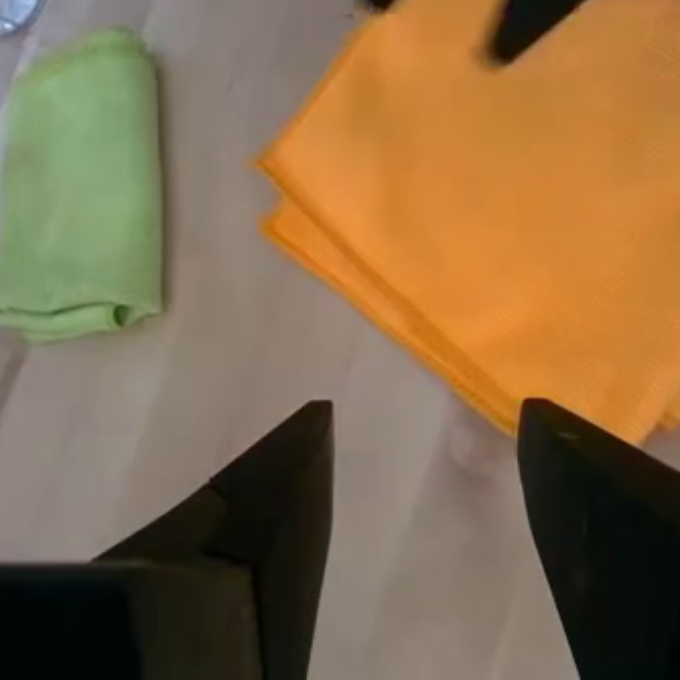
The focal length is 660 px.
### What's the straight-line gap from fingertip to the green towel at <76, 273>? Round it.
27 cm

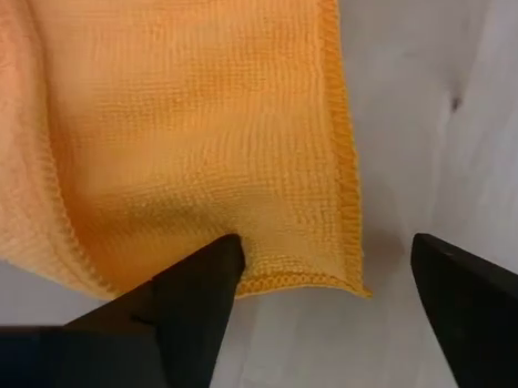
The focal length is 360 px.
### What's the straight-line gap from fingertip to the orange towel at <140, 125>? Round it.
7 cm

